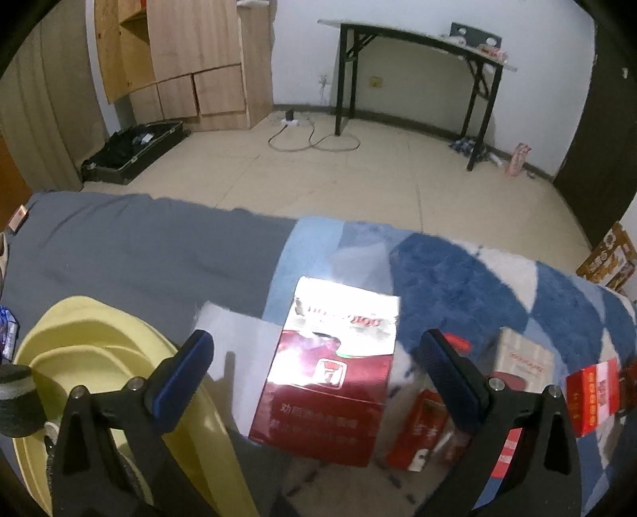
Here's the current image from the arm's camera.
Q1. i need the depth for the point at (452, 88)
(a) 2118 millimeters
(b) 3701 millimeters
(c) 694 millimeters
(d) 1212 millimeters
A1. d

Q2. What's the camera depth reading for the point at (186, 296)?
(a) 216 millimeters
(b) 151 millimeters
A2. b

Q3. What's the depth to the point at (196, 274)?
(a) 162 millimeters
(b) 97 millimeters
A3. a

